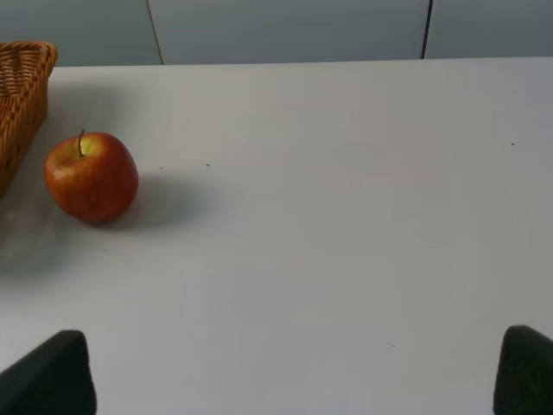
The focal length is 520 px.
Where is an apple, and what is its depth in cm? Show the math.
Location: (92, 175)
Edges: (72, 138), (113, 220)
Span in the image = √((113 − 72)² + (220 − 138)²) = 92 px
Real span ≈ 8.4 cm
Distance = focal length × real span / span in the image = 520 × 8.4 / 92 = 47.5 cm
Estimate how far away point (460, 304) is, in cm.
43.1
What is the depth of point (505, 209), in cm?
49.9
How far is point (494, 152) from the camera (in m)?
0.55
